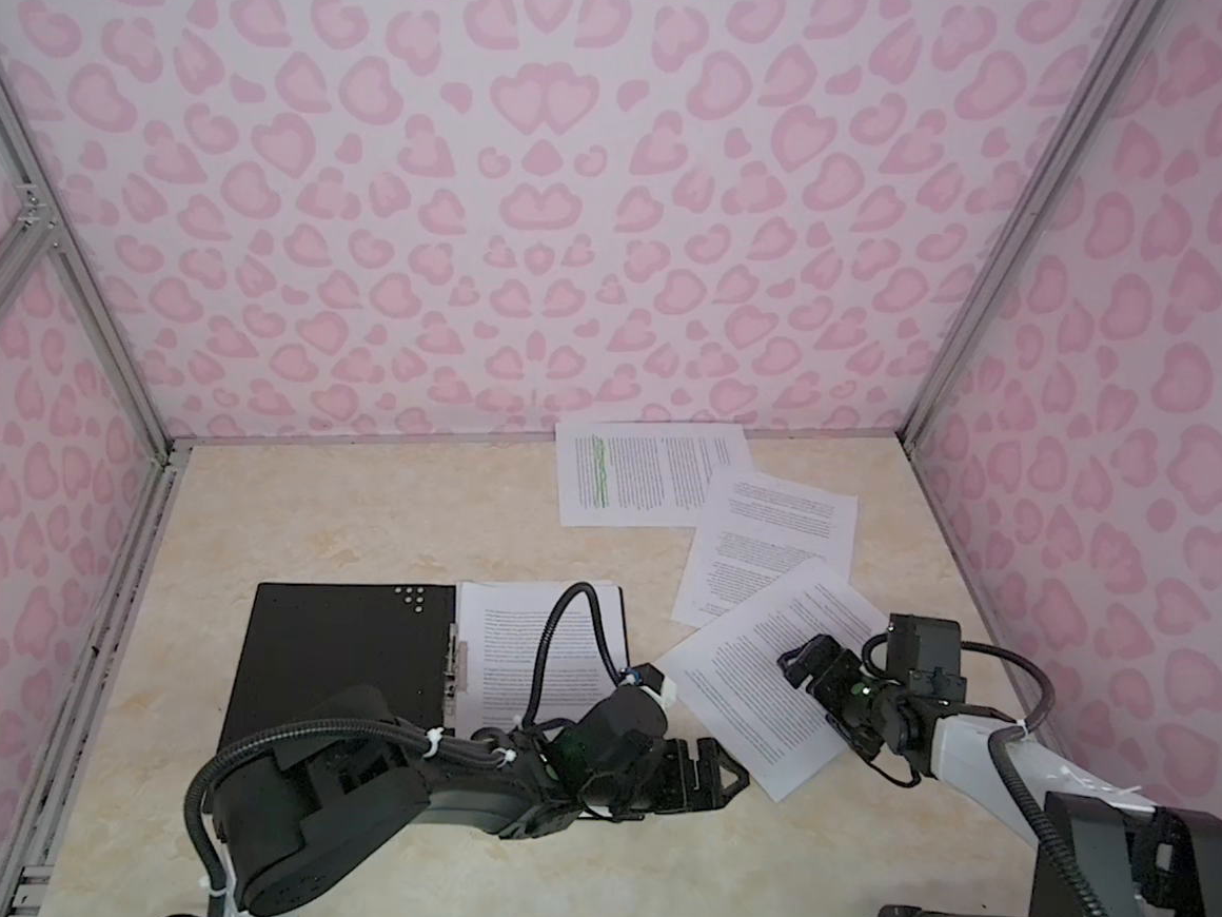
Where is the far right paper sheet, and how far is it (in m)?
(762, 539), 1.110 m
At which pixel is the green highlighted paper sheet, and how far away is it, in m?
(609, 475), 1.190 m
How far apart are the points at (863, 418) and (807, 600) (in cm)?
37.5
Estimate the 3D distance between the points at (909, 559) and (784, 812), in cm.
42.7
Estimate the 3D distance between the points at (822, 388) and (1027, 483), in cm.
30.5
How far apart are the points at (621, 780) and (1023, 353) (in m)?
0.787
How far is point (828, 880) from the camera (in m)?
0.831
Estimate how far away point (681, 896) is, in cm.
80.6
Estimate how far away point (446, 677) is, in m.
0.962
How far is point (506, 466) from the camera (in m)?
1.208
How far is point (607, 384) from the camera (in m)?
1.199
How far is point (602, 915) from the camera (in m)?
0.805
